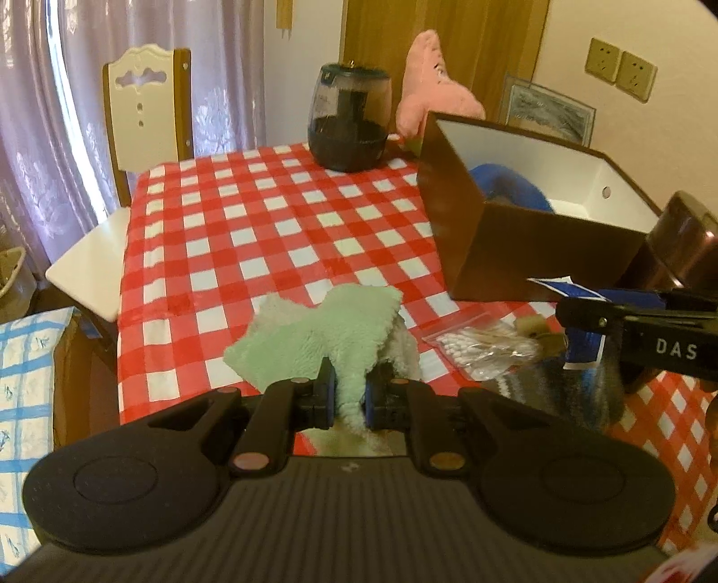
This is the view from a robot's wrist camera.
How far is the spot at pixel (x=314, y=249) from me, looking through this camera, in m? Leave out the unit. 0.373
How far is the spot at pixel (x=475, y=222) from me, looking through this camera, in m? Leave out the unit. 0.274
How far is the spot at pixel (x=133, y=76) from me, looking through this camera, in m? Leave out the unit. 0.660
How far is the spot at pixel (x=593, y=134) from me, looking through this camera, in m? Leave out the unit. 0.542
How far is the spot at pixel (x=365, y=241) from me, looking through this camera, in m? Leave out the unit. 0.393
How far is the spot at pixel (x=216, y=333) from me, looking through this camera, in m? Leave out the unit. 0.282
